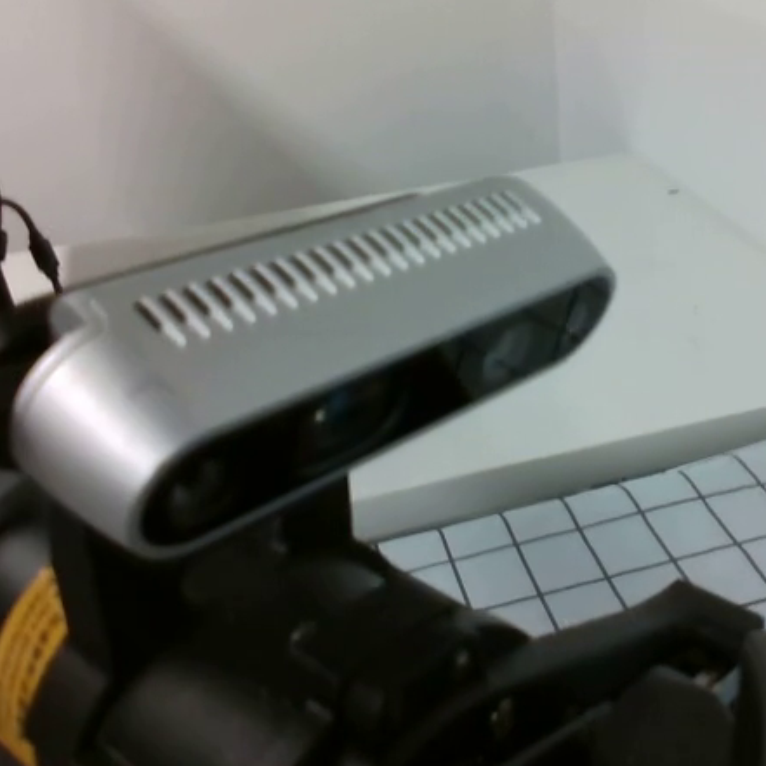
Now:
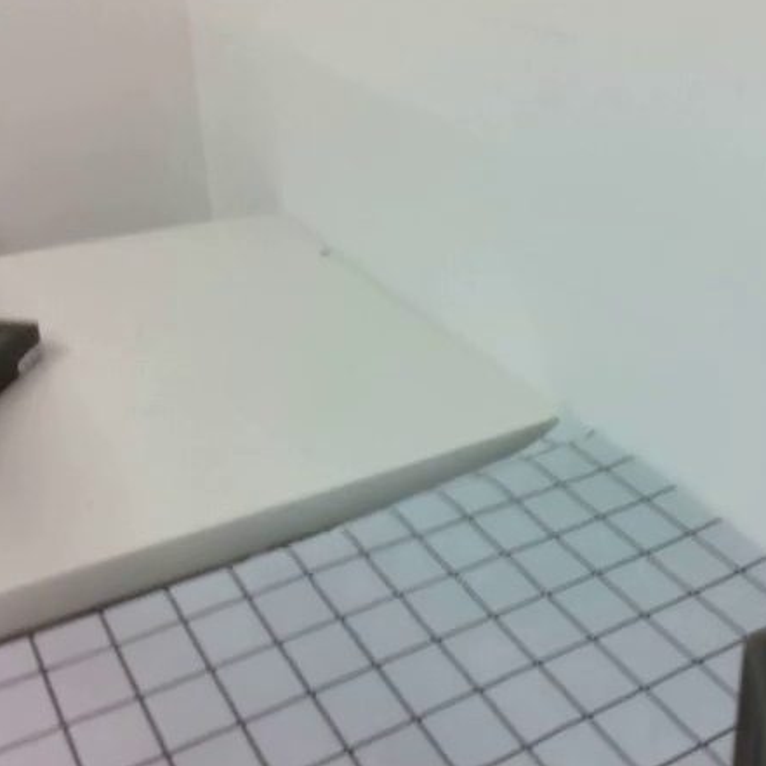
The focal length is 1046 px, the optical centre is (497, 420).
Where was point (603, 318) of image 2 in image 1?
out of view
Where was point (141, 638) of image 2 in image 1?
[473, 556]
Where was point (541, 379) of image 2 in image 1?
out of view
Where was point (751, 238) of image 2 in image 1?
out of view
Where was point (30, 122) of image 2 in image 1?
[401, 66]
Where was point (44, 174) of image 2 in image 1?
[410, 118]
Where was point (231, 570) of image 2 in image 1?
[563, 500]
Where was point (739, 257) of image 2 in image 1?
out of view
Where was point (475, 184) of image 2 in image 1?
out of view
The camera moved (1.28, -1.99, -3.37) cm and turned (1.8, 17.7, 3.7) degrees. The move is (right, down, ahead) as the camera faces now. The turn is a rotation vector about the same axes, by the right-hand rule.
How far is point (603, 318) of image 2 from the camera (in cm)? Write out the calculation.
Same point in image 1: out of view, so can't triangulate
Estimated depth ≈ 69.3 cm
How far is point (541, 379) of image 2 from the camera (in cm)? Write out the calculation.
Same point in image 1: out of view, so can't triangulate
Estimated depth ≈ 77.7 cm
